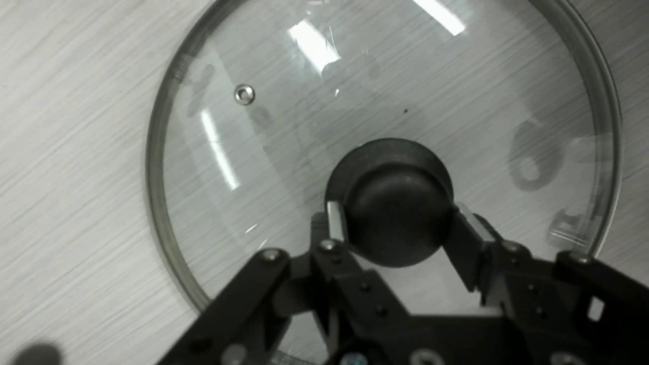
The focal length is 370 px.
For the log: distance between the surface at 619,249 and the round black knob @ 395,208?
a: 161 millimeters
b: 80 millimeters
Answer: a
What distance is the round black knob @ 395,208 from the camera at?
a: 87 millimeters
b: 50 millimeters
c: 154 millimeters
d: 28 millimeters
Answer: c
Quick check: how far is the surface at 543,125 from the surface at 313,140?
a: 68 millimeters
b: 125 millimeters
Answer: b
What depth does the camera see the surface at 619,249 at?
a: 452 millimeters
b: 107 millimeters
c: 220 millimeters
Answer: c
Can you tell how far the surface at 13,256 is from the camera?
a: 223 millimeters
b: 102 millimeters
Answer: a
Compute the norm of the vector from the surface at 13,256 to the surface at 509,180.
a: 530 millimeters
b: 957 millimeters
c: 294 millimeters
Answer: c
